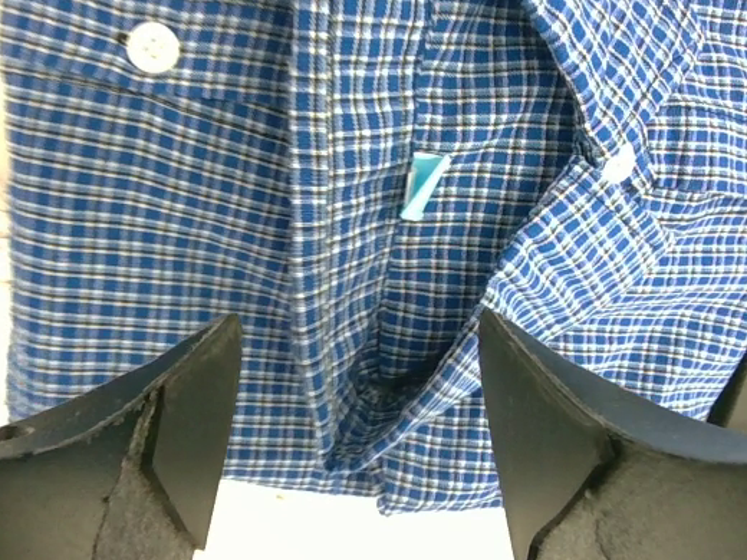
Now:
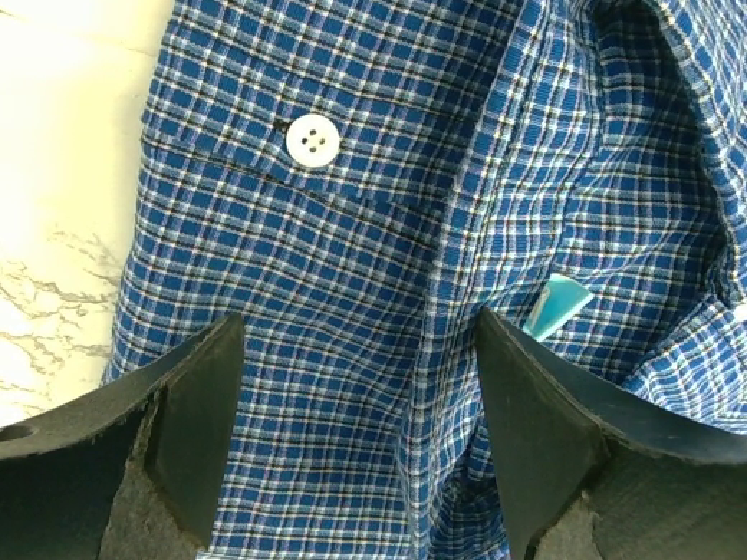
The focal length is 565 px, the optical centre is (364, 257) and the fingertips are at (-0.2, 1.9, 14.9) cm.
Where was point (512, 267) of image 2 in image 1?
[370, 146]
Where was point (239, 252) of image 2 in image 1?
[104, 164]
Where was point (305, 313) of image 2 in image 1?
[186, 223]
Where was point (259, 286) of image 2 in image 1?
[132, 197]
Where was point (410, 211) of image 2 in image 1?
[269, 111]
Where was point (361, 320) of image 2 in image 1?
[243, 226]
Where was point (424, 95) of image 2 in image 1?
out of view
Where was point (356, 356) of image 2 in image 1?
[250, 265]
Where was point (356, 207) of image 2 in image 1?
[212, 111]
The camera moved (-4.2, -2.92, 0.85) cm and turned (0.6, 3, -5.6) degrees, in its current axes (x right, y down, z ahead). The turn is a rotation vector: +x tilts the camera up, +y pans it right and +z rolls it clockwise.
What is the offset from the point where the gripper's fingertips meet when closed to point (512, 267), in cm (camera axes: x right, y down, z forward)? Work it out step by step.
Same point in image 1: (370, 146)
Lens distortion: small
Corrected for the turn = (370, 146) rotated by (-0.6, -3, 5.6) degrees = (351, 152)
Parallax in x = 351 - 512 = -161 px
Pixels from centre = 351 - 364 = -13 px
Depth = (focal length * move right - pixels from centre * move ahead) / parallax = (565 * (-4.2) - (-13) * 0.85) / (-161) = (-2373 - (-11.05)) / (-161) = -2361.95 / (-161) = 14.7 cm
Right of the camera = (x - centre x) * depth / focal length = (512 - 364) * 14.7 / 565 = 3.9 cm
Down from the camera = (y - centre y) * depth / focal length = (267 - 257) * 14.7 / 565 = 0.3 cm
From the fingertips = (right, down, depth) - fingertips = (3.9, 0.3, 14.7) - (-0.2, 1.9, 14.9) = (4.1, -1.6, -0.2) cm
If I closed now, would that point be between the fingertips? maybe
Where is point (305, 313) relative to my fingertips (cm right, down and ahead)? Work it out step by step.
Same point in image 1: (186, 223)
Lens distortion: small
Corrected for the turn = (186, 223) rotated by (-0.6, -3, 5.6) degrees = (157, 209)
Parallax in x = 157 - 305 = -148 px
Pixels from centre = 157 - 364 = -207 px
Depth = (focal length * move right - pixels from centre * move ahead) / parallax = (565 * (-4.2) - (-207) * 0.85) / (-148) = (-2373 - (-175.95)) / (-148) = -2197.05 / (-148) = 14.8 cm
Right of the camera = (x - centre x) * depth / focal length = (305 - 364) * 14.8 / 565 = -1.5 cm
Down from the camera = (y - centre y) * depth / focal length = (313 - 257) * 14.8 / 565 = 1.5 cm
From the fingertips = (right, down, depth) - fingertips = (-1.5, 1.5, 14.8) - (-0.2, 1.9, 14.9) = (-1.3, -0.4, -0.1) cm
If I closed now, would that point be between the fingertips? yes
